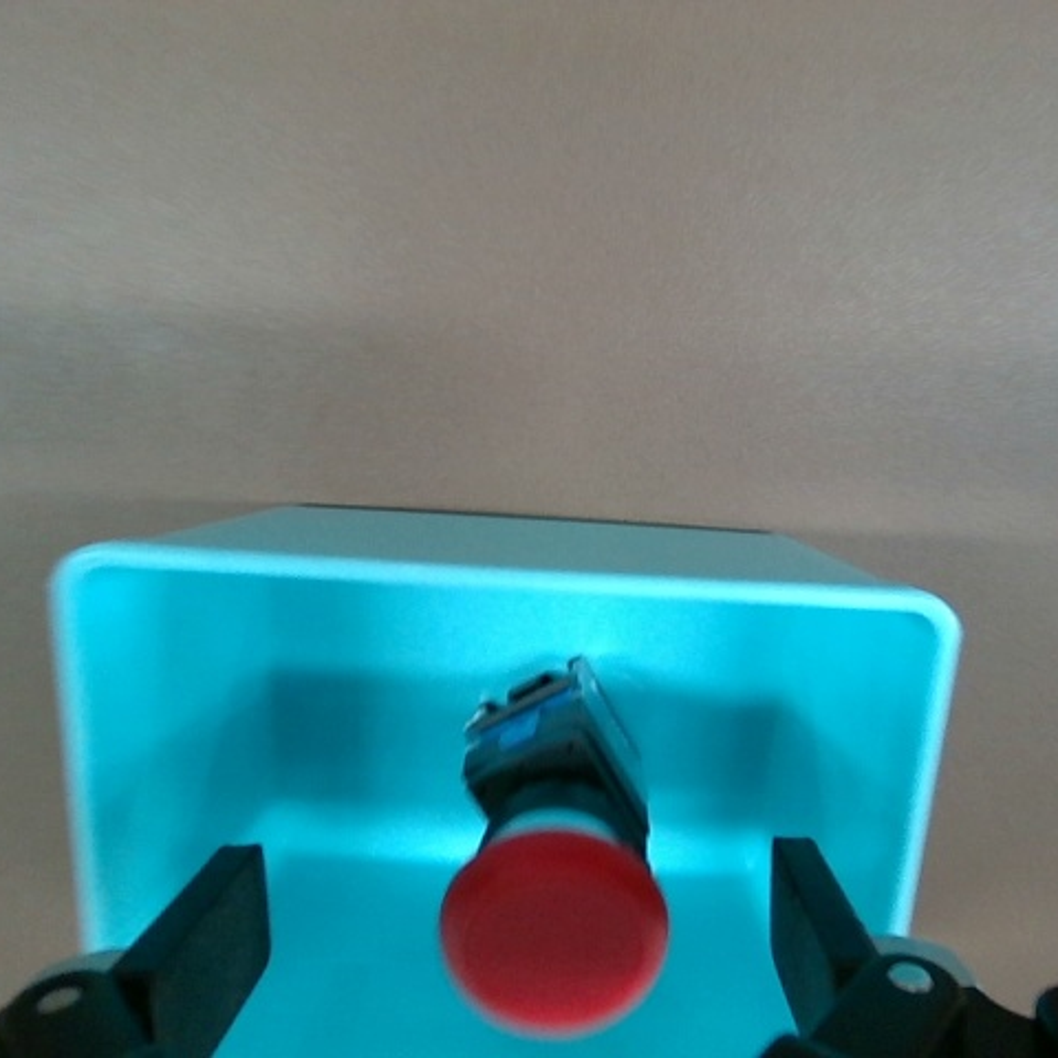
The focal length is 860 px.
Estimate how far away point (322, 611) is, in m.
0.203
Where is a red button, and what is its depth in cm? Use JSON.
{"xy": [554, 924], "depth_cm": 13.4}
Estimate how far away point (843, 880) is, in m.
0.169
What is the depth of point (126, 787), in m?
0.147
